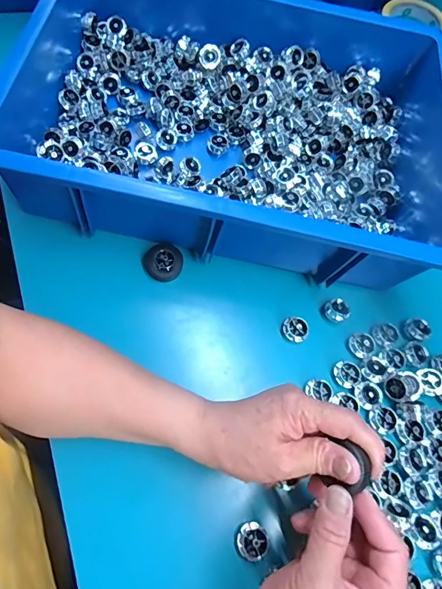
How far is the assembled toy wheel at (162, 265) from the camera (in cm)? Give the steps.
Opposite edges: (141, 263), (183, 263)
True size: about 4.3 cm
Size in pixels = 183 - 141 = 42 px
Focal length: about 400 px
Depth = focal length * true size / size in pixels = 400 * 4.3 / 42 = 41.0 cm
